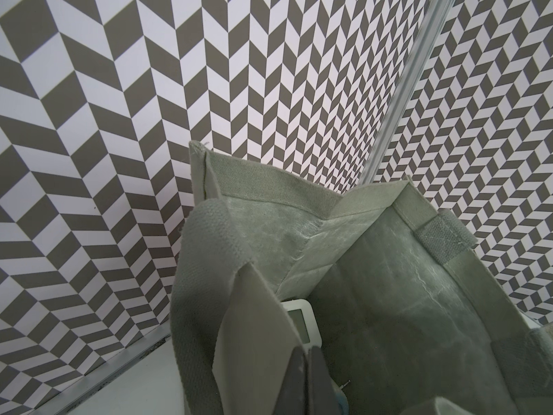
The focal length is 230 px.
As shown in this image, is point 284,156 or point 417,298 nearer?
point 417,298

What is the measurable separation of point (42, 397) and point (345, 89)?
0.60 meters

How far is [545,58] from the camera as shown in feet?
1.27

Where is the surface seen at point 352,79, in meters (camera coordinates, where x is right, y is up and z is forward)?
(0.135, 0.211, 0.412)

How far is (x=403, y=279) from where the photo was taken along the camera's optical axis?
261 millimetres

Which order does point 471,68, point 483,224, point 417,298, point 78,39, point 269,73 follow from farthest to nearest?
point 483,224, point 471,68, point 269,73, point 417,298, point 78,39

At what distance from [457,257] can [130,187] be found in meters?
0.34

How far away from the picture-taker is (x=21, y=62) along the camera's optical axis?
161 mm

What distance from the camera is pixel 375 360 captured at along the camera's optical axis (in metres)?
0.28

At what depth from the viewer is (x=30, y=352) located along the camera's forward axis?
10.30 inches

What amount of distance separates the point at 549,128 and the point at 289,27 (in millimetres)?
516

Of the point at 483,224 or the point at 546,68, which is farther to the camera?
the point at 483,224

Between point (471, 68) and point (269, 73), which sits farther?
point (471, 68)

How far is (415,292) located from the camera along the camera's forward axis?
0.820ft

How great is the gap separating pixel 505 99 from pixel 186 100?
0.58 metres

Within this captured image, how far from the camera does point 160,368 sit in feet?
1.11

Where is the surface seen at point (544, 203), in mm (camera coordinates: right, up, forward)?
(557, 9, 448)

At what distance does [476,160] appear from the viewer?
504mm

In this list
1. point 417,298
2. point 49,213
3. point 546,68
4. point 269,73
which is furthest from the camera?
point 546,68

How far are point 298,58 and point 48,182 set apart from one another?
0.948 ft

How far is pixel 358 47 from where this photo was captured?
1.246 ft

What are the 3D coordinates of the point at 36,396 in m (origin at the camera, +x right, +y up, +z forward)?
(-0.296, -0.218, 0.294)

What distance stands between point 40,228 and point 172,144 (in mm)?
130
